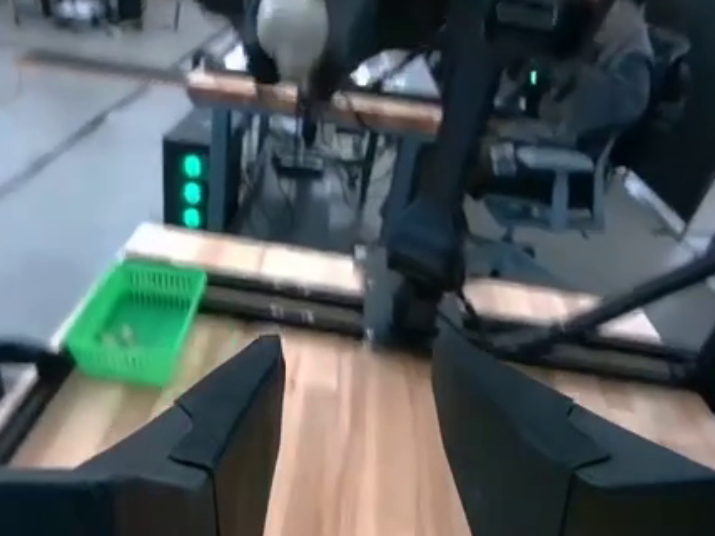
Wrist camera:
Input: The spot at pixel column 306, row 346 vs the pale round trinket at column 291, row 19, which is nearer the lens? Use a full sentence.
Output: Comparing how far the spot at pixel column 306, row 346 and the pale round trinket at column 291, row 19 are from the camera, the nearer is the pale round trinket at column 291, row 19.
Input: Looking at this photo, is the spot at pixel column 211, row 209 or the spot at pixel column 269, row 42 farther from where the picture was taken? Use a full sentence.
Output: Comparing the spot at pixel column 269, row 42 and the spot at pixel column 211, row 209, the more distant object is the spot at pixel column 211, row 209.
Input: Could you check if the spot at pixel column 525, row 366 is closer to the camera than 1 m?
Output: Yes
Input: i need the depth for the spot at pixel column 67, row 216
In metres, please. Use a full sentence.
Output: The estimated depth of the spot at pixel column 67, row 216 from the camera is 2.38 m.
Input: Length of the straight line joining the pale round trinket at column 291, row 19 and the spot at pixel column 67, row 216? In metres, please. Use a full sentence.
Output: The Euclidean distance from the pale round trinket at column 291, row 19 to the spot at pixel column 67, row 216 measures 2.63 m.
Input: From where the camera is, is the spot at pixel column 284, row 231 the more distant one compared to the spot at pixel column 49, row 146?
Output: No
